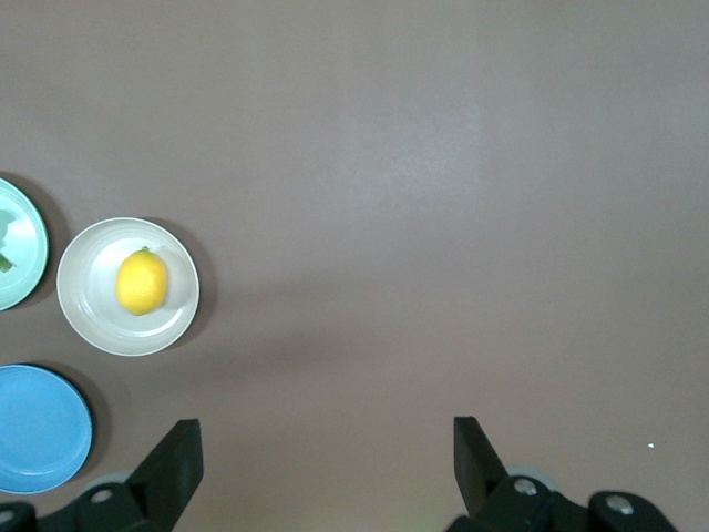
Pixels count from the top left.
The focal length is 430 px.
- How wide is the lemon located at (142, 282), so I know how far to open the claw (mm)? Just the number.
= 76
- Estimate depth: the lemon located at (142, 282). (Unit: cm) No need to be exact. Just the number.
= 56
